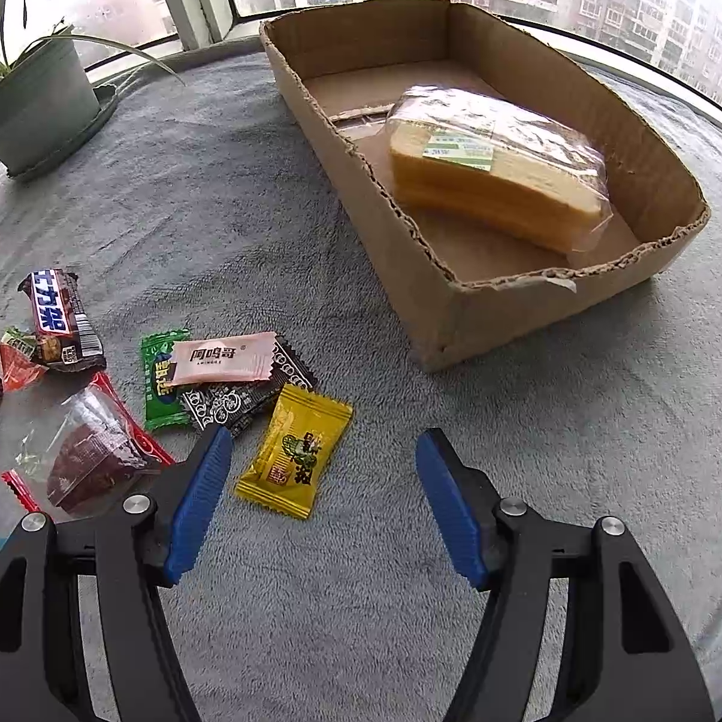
1. What would you say the width of the small yellow packet at 305,429 is?
About 2.4 centimeters.
2. Estimate the distance that separates the potted plant at 45,93 and the small yellow packet at 305,429.
About 35.0 centimeters, straight-line.
3. Quick one: depth of the cardboard box at 465,288?
Roughly 8.3 centimeters from the viewpoint.
4. From this vantage point, how far off is the grey cloth at 371,615?
The depth is 10.4 centimeters.
5. Which of these is closer to the viewer: the small yellow packet at 305,429 or the potted plant at 45,93?
The small yellow packet, I think.
